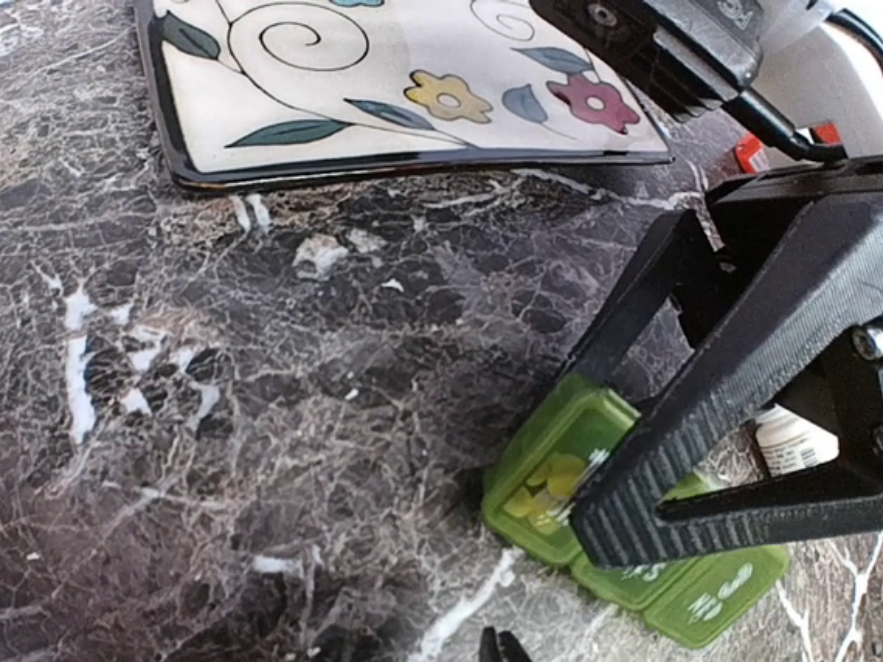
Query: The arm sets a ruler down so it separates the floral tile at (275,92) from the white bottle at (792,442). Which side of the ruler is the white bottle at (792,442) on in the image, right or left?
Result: Right.
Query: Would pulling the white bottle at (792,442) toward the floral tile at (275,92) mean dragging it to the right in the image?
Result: No.
